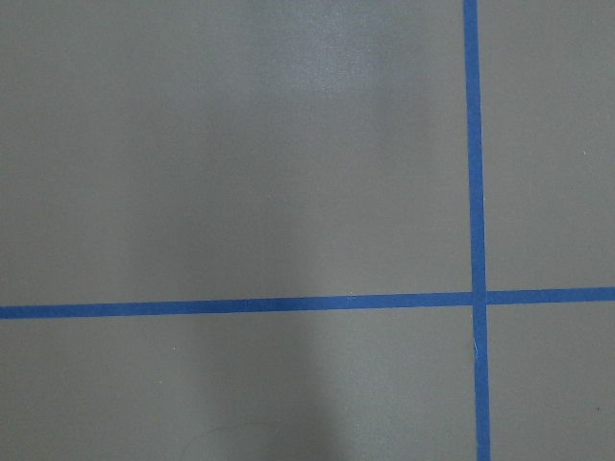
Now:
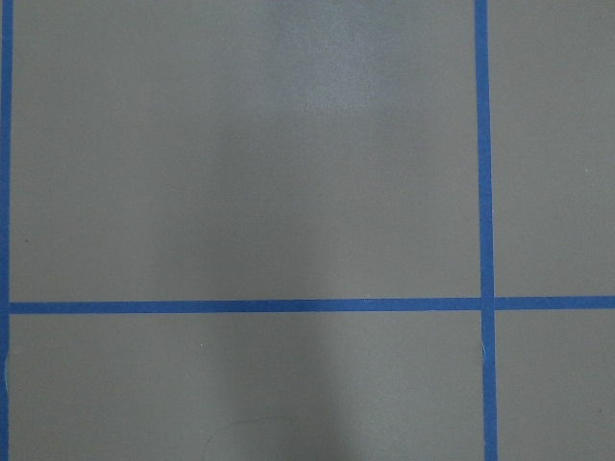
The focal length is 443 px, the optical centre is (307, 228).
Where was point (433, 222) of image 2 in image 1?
[421, 212]
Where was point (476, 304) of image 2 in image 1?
[466, 299]
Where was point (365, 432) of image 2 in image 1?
[351, 436]
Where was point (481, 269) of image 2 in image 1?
[472, 261]
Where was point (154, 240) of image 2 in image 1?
[119, 237]
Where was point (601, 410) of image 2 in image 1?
[598, 407]
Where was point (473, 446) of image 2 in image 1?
[464, 447]
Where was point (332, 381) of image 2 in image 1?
[314, 384]
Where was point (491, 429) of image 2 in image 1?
[483, 430]
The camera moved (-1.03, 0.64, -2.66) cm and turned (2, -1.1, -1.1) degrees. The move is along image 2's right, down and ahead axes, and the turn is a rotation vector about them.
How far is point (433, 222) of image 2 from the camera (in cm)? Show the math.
In image 1: (421, 212)
Lens distortion: small
Corrected for the turn = (421, 212) rotated by (-2, 1.1, 1.1) degrees = (430, 230)
Disparity in y = 230 - 222 = 8 px, too small to triangulate
Depth: about 36.0 cm
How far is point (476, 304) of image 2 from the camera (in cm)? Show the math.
In image 1: (466, 299)
Lens distortion: small
Corrected for the turn = (466, 299) rotated by (-2, 1.1, 1.1) degrees = (475, 319)
Disparity in y = 319 - 304 = 15 px
Pixels from centre = 319 - 228 = 91 px
Depth = (focal length * move down - pixels from centre * move ahead) / disparity = (443 * 0.64 - 91 * (-2.66)) / 15 = (283.52 - (-242.06)) / 15 = 525.58 / 15 = 35.0 cm
